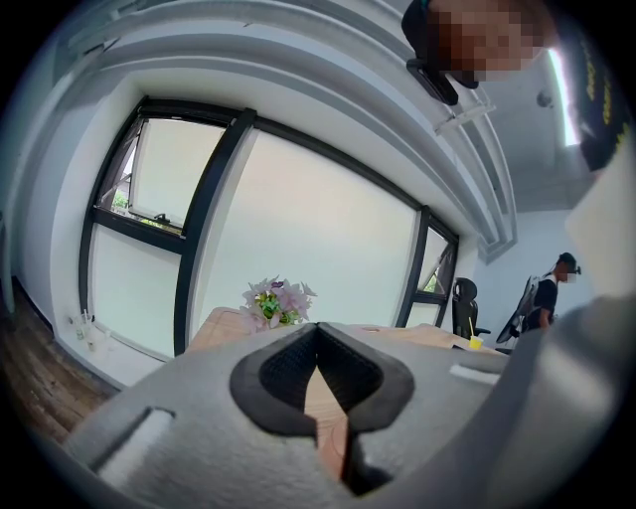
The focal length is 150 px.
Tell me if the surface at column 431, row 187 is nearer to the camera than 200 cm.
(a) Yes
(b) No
a
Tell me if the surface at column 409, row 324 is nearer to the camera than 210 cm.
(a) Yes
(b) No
a
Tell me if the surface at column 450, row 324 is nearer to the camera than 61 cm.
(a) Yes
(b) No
b
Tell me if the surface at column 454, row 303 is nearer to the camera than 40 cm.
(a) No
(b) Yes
a
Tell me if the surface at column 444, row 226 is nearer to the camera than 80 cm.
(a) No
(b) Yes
a
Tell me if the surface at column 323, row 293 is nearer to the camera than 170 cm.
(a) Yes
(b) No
a
